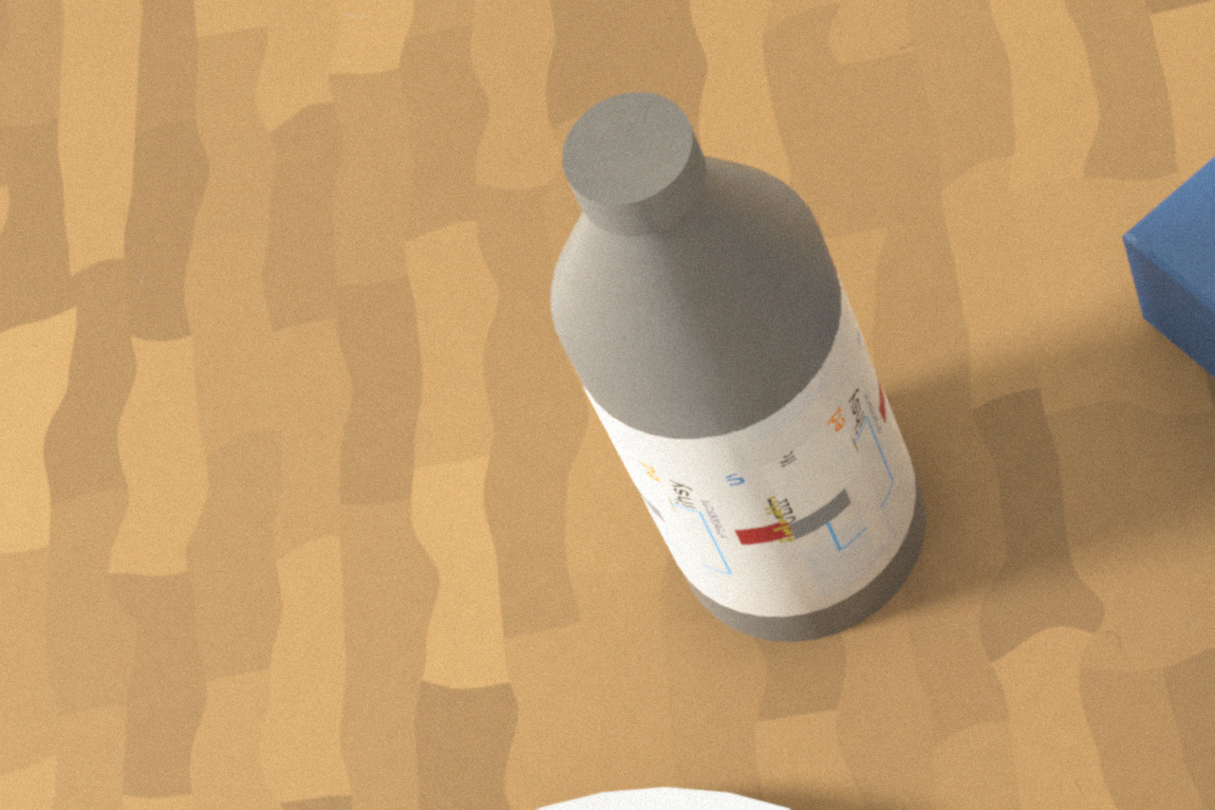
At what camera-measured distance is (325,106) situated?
1050 millimetres

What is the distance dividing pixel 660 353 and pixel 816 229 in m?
0.050

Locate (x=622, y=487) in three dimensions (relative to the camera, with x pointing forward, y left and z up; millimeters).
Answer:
(957, -4, -22)

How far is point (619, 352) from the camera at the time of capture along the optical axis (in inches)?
32.01

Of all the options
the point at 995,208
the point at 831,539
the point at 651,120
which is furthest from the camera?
the point at 995,208

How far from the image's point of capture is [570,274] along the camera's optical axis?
820mm

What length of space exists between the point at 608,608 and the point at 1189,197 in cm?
18.6

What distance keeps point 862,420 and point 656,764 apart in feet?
0.374

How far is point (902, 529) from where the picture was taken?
2.971 ft

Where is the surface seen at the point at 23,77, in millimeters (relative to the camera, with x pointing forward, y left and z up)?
(1087, 180, 101)

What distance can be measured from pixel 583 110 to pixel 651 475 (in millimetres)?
197

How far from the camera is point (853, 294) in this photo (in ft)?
3.176

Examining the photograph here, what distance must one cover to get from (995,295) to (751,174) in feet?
0.501

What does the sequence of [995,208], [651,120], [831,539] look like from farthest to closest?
[995,208]
[831,539]
[651,120]

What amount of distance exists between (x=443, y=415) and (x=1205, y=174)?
0.729ft

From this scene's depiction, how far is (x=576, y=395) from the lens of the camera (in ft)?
3.200

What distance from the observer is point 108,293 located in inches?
40.80

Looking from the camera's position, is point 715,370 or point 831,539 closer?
point 715,370

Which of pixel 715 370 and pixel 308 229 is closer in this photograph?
pixel 715 370

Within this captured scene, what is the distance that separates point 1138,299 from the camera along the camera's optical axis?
93.0 cm

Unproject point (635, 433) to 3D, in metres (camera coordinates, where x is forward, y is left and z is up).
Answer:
(0.837, -0.007, -0.007)

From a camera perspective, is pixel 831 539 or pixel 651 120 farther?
pixel 831 539

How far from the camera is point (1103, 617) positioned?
89.9 centimetres
